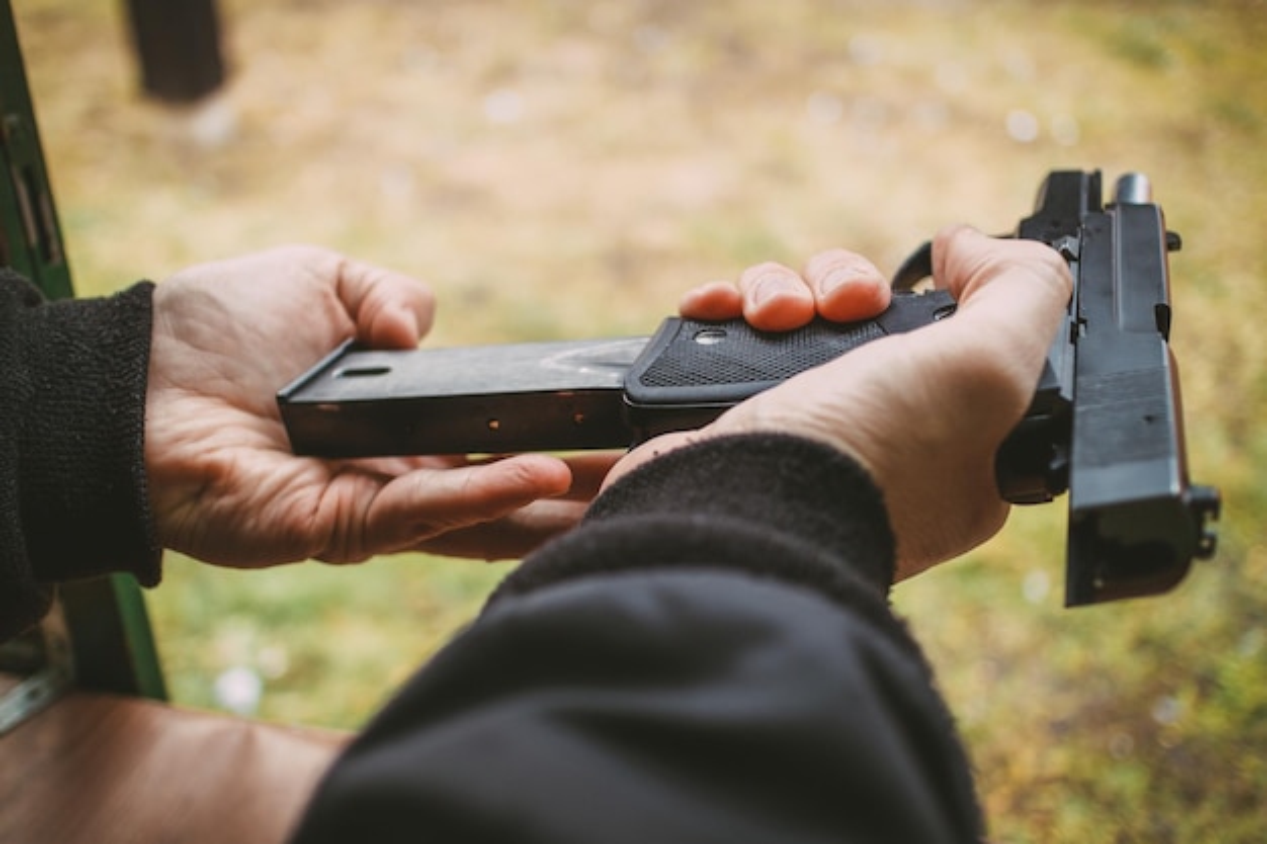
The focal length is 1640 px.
> length the black pistol at pixel (723,365) please
In centimetres, please. Reply in plain English.
around 22.2 cm
> What's the depth of the black pistol at pixel (723,365) in this frame (centimetres)? Reply in plain English.
The black pistol at pixel (723,365) sits about 40.6 cm away.
> Estimate the camera's range to the textured grip panel at pixel (747,353). In centimetres, please. Reply in plain English.
Maybe 40.9 cm.
